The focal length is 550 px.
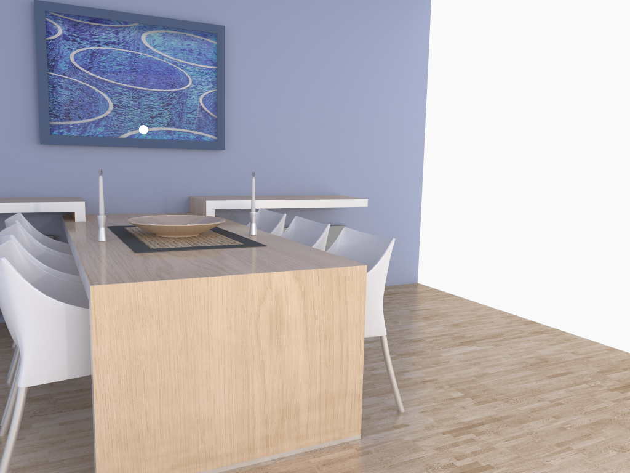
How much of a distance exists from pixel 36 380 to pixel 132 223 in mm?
1030

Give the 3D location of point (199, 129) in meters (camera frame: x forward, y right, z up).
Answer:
(4.03, -0.85, 0.79)

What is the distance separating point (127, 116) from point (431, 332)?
8.40 ft

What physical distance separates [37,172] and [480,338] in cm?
313

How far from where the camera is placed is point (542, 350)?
336 cm

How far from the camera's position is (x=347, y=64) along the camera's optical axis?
180 inches

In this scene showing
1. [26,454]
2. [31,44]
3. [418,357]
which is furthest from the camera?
[31,44]

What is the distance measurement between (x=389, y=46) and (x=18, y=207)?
3.21 metres

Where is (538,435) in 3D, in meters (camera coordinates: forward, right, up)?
(2.29, 0.93, -0.83)

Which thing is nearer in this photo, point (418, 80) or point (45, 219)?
point (45, 219)

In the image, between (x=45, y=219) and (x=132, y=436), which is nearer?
(x=132, y=436)

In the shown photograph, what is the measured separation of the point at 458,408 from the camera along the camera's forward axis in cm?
253

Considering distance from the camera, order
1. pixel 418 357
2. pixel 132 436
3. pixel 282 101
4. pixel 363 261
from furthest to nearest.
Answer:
pixel 282 101 > pixel 418 357 > pixel 363 261 > pixel 132 436

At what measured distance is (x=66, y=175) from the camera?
374 centimetres

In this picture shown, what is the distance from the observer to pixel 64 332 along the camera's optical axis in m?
1.81

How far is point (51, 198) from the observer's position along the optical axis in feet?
11.7

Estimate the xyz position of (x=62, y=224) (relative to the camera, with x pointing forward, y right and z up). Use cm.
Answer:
(372, -172, 8)

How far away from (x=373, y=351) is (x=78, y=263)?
1.78 metres

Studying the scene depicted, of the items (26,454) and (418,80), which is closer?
(26,454)

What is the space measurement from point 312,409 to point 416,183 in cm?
331

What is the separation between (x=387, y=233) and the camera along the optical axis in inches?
196

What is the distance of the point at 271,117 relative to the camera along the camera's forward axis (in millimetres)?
4341

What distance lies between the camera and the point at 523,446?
2193mm
